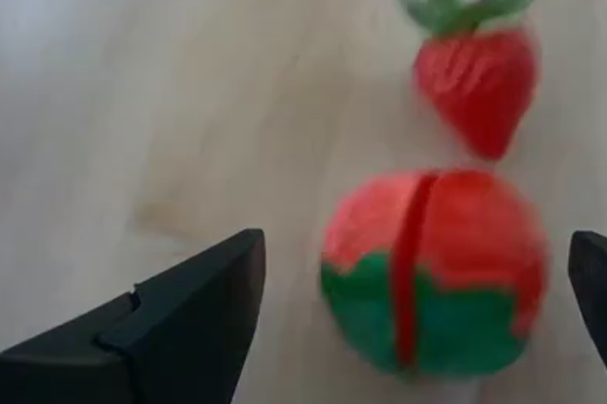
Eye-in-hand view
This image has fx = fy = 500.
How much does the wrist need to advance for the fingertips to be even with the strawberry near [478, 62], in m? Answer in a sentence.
Along the tool axis, the strawberry near [478, 62] sits beyond the tool tip by 0.020 m.
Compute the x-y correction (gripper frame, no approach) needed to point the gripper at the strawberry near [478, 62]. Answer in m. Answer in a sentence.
The sideways and vertical offset from the gripper's axis to the strawberry near [478, 62] is 0.014 m to the right and 0.039 m up.
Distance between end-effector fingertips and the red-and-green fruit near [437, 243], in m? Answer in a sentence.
The gap between the jaw tips and the red-and-green fruit near [437, 243] is about 0.024 m.
